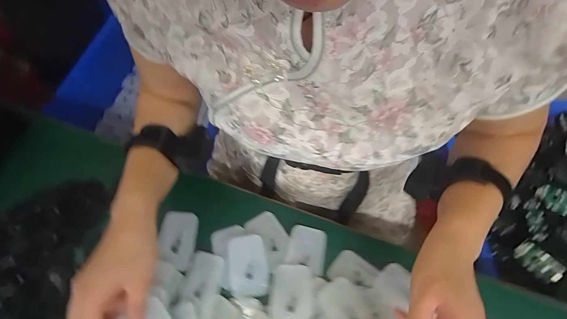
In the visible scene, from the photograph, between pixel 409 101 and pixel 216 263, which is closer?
pixel 409 101

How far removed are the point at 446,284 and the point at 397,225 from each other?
277mm

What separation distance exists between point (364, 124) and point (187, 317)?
291 millimetres

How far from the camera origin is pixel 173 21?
0.231 metres

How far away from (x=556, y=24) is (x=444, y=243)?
0.188m

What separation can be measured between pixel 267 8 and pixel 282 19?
12 millimetres

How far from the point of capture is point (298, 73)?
0.721 ft

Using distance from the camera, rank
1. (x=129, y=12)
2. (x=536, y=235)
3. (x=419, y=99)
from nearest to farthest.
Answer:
(x=419, y=99) → (x=129, y=12) → (x=536, y=235)

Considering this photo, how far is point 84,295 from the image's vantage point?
0.894ft

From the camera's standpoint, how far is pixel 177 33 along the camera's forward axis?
9.38 inches

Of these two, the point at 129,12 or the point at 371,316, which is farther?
the point at 371,316

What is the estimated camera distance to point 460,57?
0.619 ft

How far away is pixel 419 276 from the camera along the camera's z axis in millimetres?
255

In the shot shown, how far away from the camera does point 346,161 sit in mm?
275

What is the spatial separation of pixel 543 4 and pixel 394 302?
1.010 ft

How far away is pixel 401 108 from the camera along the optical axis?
0.219 m

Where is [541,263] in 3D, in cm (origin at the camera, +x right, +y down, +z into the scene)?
(42.0, 16.9, 45.7)

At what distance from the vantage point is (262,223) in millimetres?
382

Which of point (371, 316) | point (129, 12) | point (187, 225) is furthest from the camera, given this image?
point (187, 225)

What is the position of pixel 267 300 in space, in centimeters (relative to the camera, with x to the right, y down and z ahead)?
(-1.8, 16.8, 34.6)

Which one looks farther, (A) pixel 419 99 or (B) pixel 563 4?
(A) pixel 419 99

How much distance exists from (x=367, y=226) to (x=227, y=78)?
14.77 inches

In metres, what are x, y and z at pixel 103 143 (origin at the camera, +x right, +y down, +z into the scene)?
(-0.444, -0.041, 0.715)
